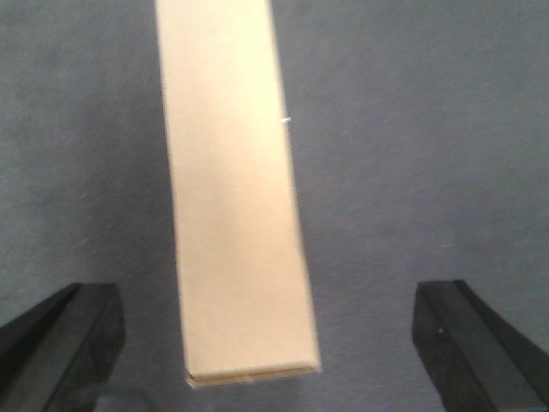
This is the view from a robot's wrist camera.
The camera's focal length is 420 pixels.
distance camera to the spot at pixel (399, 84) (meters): 0.351
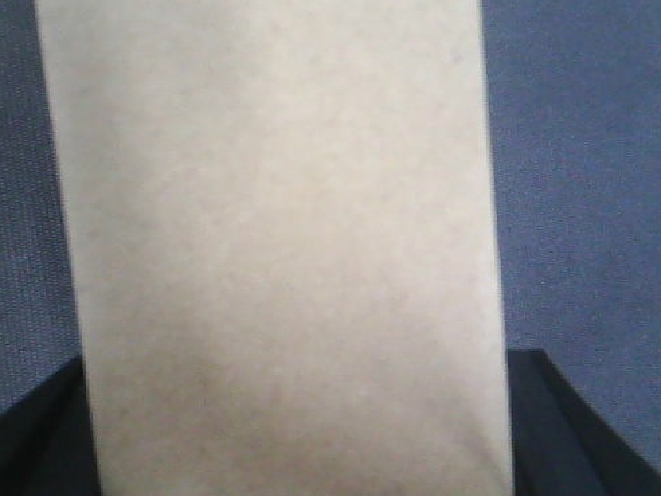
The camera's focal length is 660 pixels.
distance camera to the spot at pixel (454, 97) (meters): 0.084
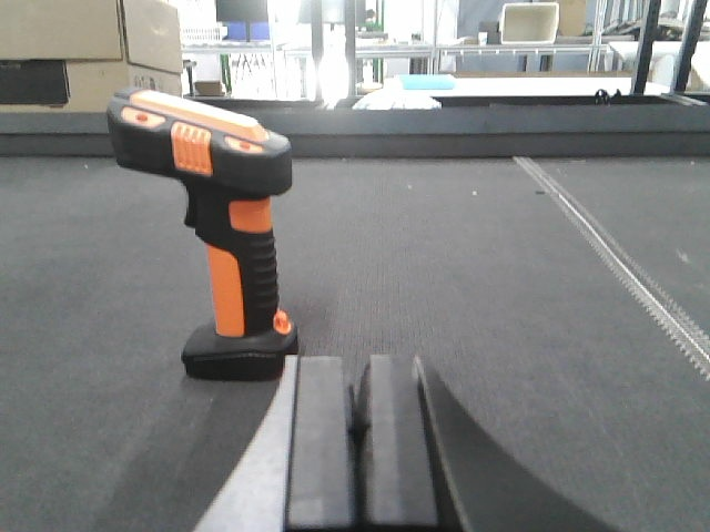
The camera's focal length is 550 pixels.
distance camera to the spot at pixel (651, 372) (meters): 0.371
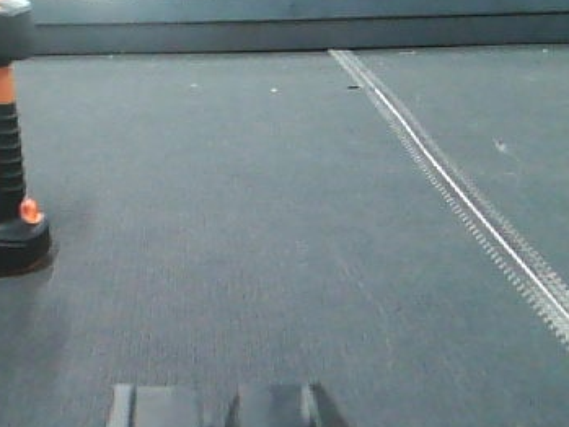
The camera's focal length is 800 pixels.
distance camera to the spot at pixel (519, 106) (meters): 0.819
